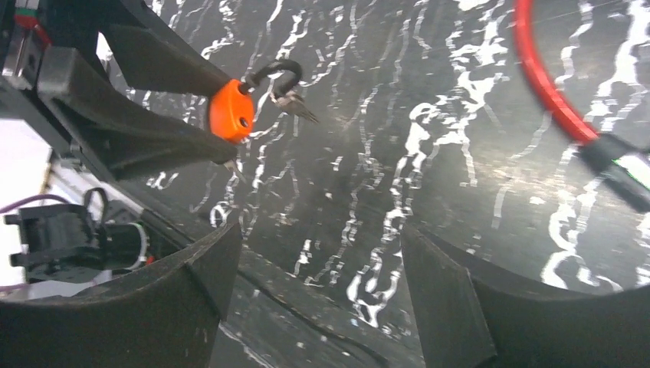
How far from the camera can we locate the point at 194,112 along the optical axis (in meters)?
0.461

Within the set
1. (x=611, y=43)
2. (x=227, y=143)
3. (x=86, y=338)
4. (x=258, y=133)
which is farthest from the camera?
(x=258, y=133)

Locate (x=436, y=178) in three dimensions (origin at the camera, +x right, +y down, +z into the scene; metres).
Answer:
(0.101, -0.008, 0.302)

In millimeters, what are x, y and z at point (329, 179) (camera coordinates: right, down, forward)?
(4, -9, 352)

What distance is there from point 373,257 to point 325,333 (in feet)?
0.316

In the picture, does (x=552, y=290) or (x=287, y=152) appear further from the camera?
(x=287, y=152)

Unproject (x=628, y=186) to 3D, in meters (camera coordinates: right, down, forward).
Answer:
(0.210, -0.001, 0.229)

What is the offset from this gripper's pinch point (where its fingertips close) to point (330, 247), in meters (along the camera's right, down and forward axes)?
(0.007, 0.043, 0.194)

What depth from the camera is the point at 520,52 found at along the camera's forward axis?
275 mm

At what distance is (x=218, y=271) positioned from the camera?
4.64 inches

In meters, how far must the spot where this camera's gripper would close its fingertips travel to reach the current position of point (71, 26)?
0.153

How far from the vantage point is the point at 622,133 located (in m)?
0.244

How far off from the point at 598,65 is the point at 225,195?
389 mm

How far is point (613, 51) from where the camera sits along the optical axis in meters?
0.252

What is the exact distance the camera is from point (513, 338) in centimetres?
6.2

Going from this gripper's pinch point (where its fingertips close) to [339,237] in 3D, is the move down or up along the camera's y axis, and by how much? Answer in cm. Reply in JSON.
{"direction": "down", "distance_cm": 3.2}

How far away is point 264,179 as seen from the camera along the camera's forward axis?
1.285 feet

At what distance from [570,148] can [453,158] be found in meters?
0.087

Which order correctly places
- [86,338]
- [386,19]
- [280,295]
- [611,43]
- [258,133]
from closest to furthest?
[86,338] → [611,43] → [386,19] → [280,295] → [258,133]

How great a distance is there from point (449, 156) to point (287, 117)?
0.187 metres

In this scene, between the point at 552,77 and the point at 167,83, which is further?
the point at 552,77

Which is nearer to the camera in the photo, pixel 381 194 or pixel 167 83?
pixel 167 83

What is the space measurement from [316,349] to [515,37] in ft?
1.139

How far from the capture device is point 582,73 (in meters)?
0.259

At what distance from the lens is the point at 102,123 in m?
0.150

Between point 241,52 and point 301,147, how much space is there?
0.165 metres

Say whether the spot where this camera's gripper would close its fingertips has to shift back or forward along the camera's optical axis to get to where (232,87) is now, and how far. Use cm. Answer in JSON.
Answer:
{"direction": "forward", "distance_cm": 7.8}
